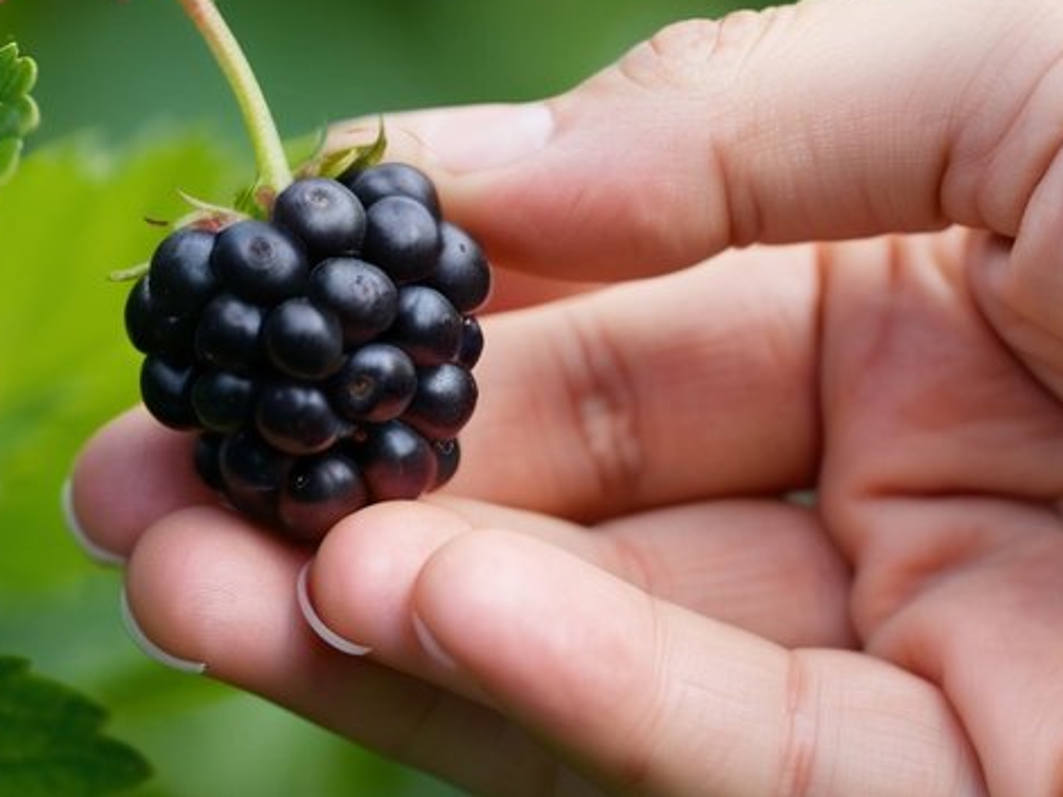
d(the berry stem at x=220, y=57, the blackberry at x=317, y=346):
26 mm
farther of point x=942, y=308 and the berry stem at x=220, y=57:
Point x=942, y=308
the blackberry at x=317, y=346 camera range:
247 mm
